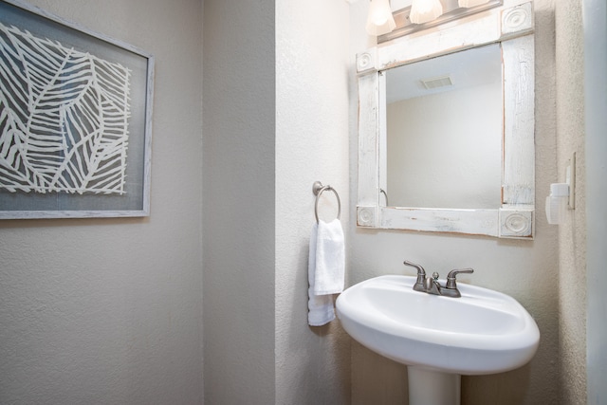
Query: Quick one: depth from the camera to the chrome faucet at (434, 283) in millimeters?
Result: Approximately 1060 millimetres.
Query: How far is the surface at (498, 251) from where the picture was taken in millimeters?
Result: I'd estimate 1052 millimetres.
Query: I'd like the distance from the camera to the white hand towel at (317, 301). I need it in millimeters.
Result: I'd say 1106 millimetres.
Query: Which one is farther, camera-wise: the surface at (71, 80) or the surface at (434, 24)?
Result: The farther one is the surface at (434, 24).
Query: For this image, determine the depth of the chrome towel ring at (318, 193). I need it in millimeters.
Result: Its depth is about 1129 millimetres.
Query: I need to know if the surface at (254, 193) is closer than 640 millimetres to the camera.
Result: nope
